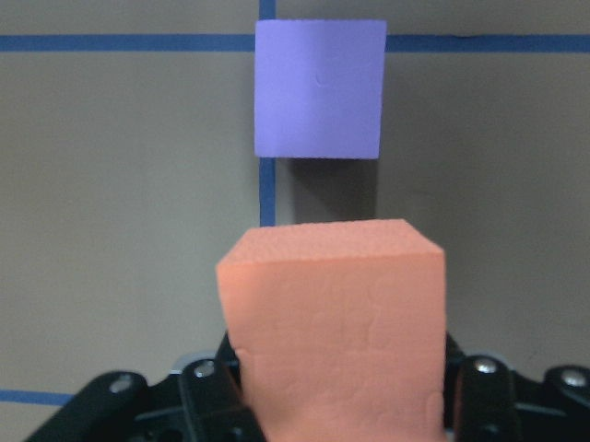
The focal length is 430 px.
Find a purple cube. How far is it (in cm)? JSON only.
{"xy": [320, 89], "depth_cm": 20.4}
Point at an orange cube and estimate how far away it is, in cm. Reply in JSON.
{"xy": [336, 322], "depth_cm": 11.6}
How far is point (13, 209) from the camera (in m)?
0.275
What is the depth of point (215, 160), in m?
0.260
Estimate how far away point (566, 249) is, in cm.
25.8
